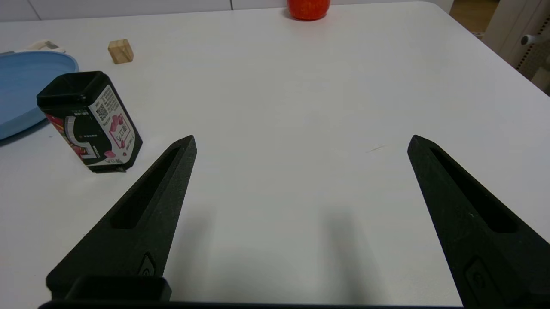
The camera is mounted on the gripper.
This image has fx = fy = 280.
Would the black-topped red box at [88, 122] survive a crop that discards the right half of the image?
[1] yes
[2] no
[1]
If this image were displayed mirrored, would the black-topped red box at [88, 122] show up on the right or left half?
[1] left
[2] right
[2]
